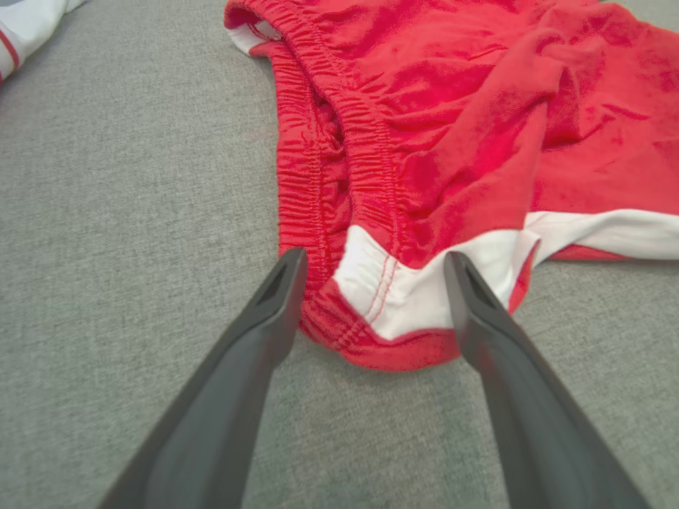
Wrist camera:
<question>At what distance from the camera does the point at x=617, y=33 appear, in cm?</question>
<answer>Depth: 17.9 cm.</answer>
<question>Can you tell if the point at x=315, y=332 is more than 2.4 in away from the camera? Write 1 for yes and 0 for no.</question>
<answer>1</answer>
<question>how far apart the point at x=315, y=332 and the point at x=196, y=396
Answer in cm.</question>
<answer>The distance is about 4.7 cm.</answer>
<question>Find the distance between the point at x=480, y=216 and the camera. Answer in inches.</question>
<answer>It's about 4.3 in away.</answer>
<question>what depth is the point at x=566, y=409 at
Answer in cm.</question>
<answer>It's about 5.7 cm away.</answer>
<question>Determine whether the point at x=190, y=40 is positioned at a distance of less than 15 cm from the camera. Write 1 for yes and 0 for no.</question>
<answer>0</answer>
